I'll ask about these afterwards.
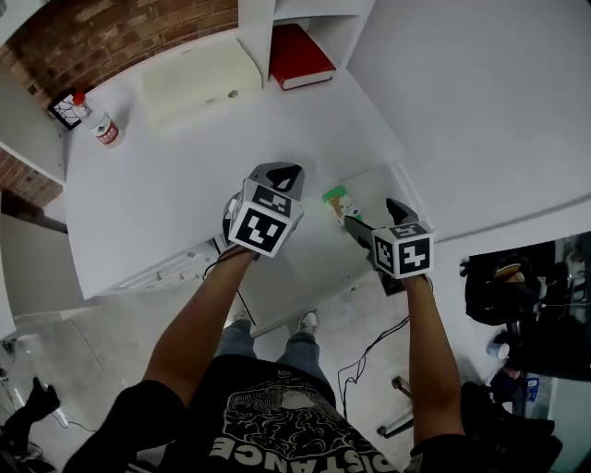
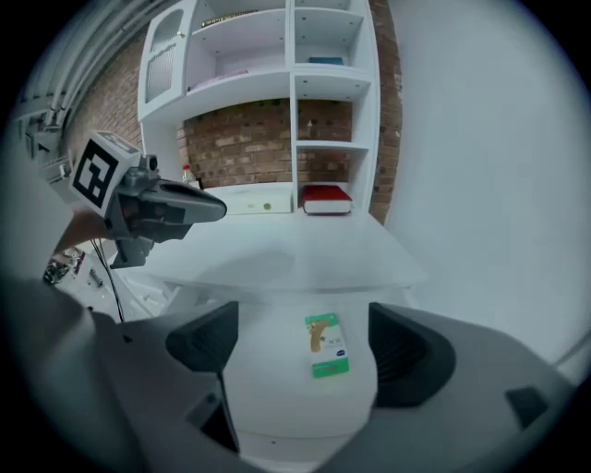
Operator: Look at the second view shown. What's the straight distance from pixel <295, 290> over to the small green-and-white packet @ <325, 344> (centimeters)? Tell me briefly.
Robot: I get 13.0cm.
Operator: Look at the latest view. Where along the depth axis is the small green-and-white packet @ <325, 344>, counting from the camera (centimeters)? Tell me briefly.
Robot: Depth: 23.1cm.
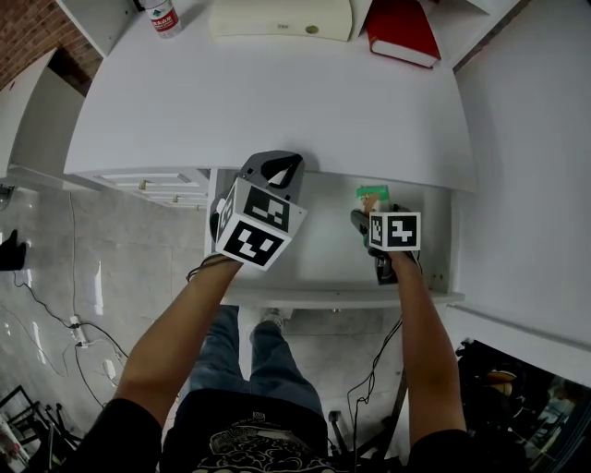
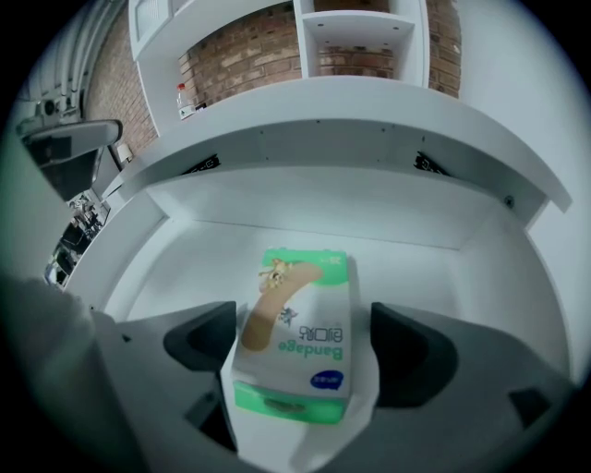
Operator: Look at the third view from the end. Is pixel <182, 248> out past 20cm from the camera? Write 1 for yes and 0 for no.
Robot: 1
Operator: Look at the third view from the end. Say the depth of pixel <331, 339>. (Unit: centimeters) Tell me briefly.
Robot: It's roughly 23.8cm from the lens.
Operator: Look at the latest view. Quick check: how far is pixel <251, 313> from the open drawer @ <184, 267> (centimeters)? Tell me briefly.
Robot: Somewhere around 12.2cm.
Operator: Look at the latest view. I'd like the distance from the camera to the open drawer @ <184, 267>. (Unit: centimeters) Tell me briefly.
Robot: 13.8cm.
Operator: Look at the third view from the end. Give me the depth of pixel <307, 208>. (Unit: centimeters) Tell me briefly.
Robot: Around 48.3cm.
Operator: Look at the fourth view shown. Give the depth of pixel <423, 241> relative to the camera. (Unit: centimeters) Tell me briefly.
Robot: It's roughly 11.5cm from the lens.
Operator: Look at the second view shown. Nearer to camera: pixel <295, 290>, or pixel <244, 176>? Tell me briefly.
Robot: Pixel <295, 290> sits closer.
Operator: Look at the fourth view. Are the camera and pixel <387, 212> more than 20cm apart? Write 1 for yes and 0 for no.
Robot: 0
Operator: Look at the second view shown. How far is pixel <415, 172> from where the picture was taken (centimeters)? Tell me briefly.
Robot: Around 53.6cm.
